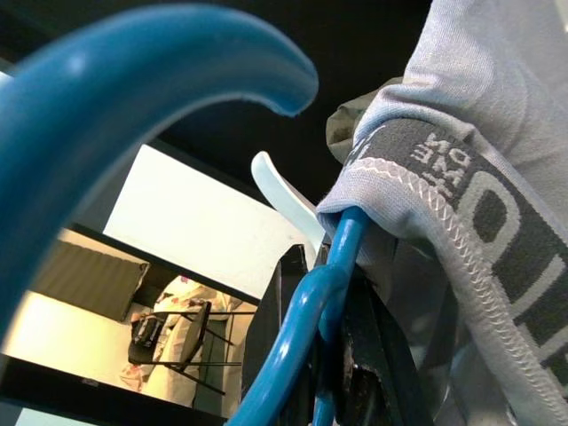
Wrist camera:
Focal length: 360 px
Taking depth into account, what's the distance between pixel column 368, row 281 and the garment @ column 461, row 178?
roughly 32 mm
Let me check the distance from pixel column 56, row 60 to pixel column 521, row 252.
roughly 98 mm
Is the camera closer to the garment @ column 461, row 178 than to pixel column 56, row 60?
no
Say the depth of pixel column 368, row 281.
roughly 78 mm
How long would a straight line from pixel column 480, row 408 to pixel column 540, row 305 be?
roughly 32 mm
